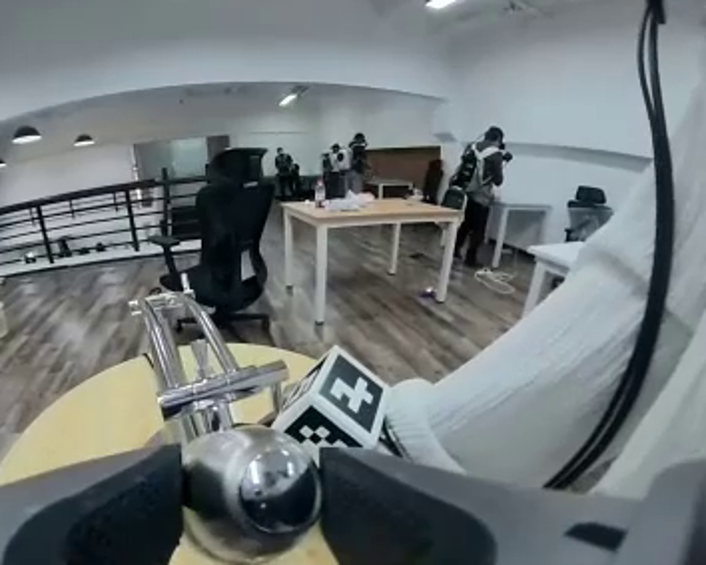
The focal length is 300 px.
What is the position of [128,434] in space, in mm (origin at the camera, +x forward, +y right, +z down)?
(332, -320, 234)

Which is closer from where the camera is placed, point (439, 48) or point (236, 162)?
point (236, 162)

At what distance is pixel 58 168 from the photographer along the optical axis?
11.020ft

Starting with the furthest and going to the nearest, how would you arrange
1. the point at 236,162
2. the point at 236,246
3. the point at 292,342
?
the point at 292,342, the point at 236,246, the point at 236,162

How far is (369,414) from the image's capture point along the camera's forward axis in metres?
0.227

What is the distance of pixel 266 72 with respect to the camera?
321.0cm

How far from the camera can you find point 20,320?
156.3 centimetres

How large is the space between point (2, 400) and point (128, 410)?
5.482ft

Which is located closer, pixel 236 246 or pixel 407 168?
pixel 236 246

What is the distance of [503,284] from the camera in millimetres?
3199

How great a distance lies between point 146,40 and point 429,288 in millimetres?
4095

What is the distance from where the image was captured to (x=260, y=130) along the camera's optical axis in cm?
479.6

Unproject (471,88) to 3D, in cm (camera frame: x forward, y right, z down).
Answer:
(425.6, 191.7, -281.9)

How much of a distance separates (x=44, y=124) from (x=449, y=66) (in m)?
6.696

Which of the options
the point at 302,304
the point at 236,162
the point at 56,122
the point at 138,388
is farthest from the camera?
the point at 56,122

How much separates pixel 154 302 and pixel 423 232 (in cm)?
506.5

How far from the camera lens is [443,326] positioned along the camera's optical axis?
2297 mm

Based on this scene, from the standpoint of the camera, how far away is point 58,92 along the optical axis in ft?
6.792

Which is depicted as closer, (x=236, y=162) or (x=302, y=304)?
(x=236, y=162)

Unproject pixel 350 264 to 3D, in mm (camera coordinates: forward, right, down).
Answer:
(3385, -29, -197)

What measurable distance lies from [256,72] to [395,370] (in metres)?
3.614

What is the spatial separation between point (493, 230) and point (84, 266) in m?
5.757

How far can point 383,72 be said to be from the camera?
3904mm
